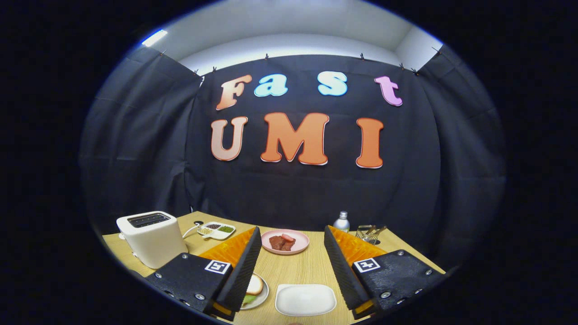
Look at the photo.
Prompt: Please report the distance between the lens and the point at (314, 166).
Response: About 78.6 cm.

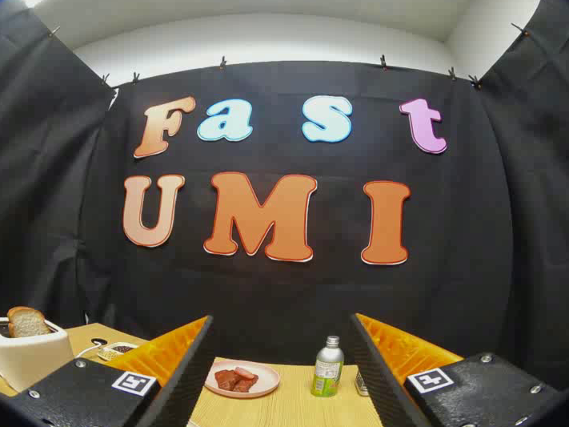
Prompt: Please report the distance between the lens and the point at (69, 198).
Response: About 93.6 cm.

